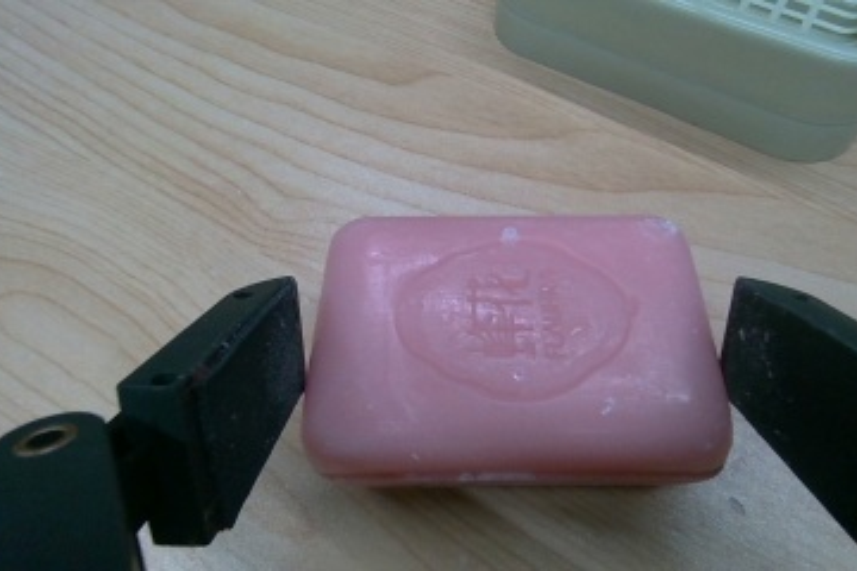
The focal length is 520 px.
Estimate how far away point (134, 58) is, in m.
0.177
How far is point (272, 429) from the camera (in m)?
0.080
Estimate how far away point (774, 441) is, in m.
0.081
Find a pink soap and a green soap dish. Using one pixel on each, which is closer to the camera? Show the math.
Pink soap: pixel (517, 346), depth ≈ 8.2 cm
Green soap dish: pixel (727, 72), depth ≈ 14.4 cm
Compare the depths: 8.2 < 14.4
Answer: pink soap
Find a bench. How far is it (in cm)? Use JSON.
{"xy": [144, 143], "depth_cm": 15.7}
